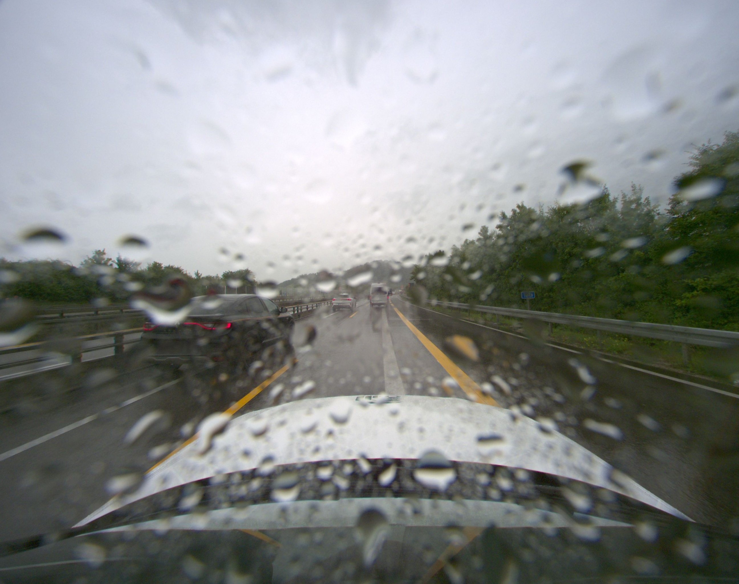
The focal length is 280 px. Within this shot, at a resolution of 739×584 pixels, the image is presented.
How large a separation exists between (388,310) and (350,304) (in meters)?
5.81

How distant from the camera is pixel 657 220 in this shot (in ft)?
35.0

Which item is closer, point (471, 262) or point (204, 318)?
point (204, 318)

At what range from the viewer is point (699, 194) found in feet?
29.8

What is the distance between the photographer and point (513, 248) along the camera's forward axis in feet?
62.0

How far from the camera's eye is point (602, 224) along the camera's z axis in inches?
490

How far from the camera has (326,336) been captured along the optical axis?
10.0 m

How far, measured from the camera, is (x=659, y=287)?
379 inches

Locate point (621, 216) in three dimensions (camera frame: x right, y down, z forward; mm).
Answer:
(10614, -3116, 11885)

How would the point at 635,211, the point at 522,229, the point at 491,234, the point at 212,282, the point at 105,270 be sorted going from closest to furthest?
the point at 635,211 < the point at 522,229 < the point at 491,234 < the point at 105,270 < the point at 212,282

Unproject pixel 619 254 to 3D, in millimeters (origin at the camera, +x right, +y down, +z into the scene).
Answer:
(9725, -1393, 11002)

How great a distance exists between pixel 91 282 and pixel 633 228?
173 feet

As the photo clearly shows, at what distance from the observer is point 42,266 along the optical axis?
108ft

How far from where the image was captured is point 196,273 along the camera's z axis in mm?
64000

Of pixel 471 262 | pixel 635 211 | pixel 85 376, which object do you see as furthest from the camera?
pixel 471 262

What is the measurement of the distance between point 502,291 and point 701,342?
16.3m

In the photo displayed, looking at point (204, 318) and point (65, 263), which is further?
point (65, 263)

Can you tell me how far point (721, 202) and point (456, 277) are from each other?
23884 millimetres

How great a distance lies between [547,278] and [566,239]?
240 cm

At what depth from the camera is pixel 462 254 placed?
3205 centimetres

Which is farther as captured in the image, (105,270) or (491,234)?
(105,270)

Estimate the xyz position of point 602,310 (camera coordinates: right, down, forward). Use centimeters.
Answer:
(934, 82, 1134)

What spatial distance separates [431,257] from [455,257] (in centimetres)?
2746
